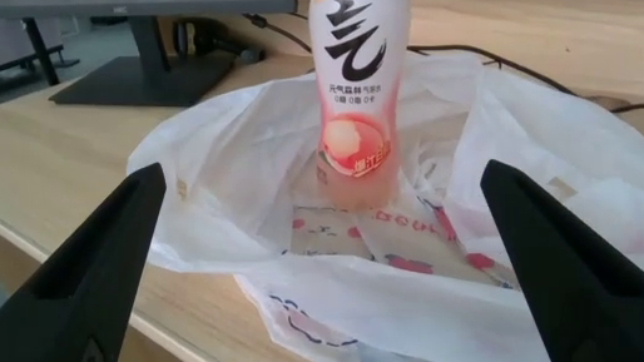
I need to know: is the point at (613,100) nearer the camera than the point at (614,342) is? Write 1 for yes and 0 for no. 0
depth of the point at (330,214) 34.1 cm
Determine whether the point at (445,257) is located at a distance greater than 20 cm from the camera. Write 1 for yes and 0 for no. 1
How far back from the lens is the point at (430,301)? 21.6 cm
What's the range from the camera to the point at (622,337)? 7.0 cm
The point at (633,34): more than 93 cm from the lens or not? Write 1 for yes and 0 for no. 0
